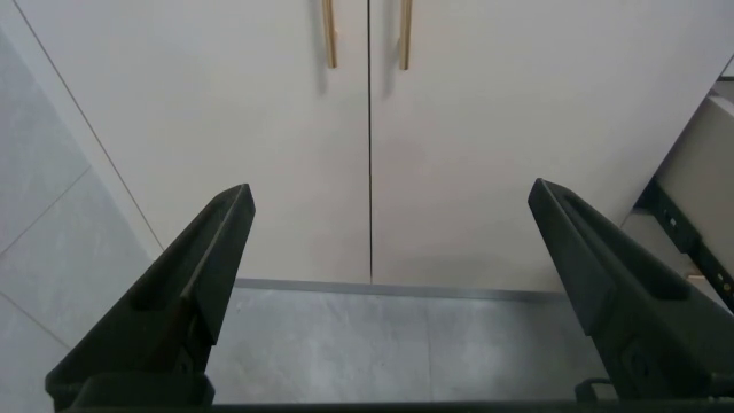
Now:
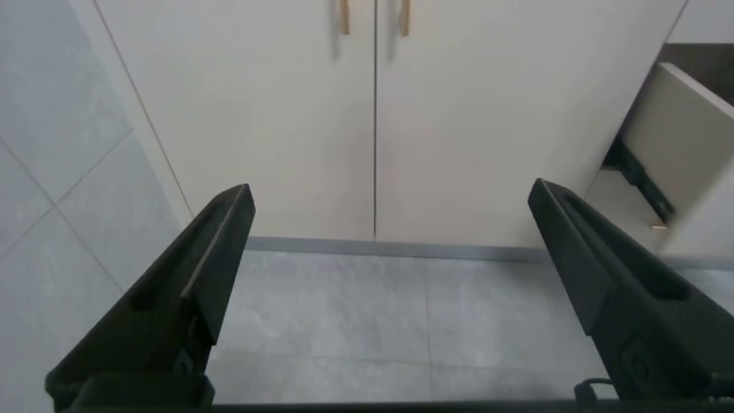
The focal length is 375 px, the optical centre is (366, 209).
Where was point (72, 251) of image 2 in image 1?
[6, 327]
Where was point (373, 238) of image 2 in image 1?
[369, 280]
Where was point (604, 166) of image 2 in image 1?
[638, 208]
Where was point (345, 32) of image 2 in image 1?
[332, 62]
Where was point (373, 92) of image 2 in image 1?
[367, 131]
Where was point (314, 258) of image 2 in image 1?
[305, 298]
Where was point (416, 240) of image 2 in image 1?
[418, 283]
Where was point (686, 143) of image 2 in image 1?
out of view
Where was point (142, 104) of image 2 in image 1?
[98, 143]
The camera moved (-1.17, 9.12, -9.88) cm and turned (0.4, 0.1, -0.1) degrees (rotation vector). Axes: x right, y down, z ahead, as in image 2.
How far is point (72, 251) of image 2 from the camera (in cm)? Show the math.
Same point in image 1: (6, 327)
Lens distortion: small
With the camera's turn undone = (6, 327) rotated by (-0.4, -0.1, 0.1) degrees = (4, 329)
Shift in y = 329 − 251 = 78 px
Pixels from centre = 329 − 209 = 120 px
Depth = (focal length × move down − pixels from centre × move ahead) / shift = (375 × 9.12 − 120 × (-9.88)) / 78 = (3420 − (-1185.6)) / 78 = 4605.6 / 78 = 59.0 cm
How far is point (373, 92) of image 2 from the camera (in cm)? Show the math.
Same point in image 1: (367, 131)
Lens distortion: small
With the camera's turn undone = (367, 131) rotated by (-0.4, -0.1, 0.1) degrees = (366, 134)
Shift in y = 134 − 92 = 42 px
Pixels from centre = 134 − 209 = -75 px
Depth = (focal length × move down − pixels from centre × move ahead) / shift = (375 × 9.12 − (-75) × (-9.88)) / 42 = (3420 − 741) / 42 = 2679 / 42 = 63.8 cm
